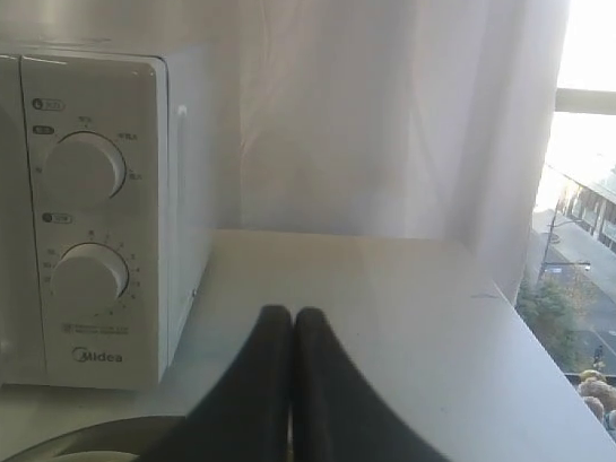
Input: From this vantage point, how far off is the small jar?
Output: I can't tell, because I don't see any small jar.
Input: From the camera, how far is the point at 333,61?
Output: It's roughly 0.642 m from the lens.
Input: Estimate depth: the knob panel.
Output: It's roughly 0.342 m from the lens.
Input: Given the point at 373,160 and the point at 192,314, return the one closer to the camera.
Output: Pretty sure it's the point at 192,314.
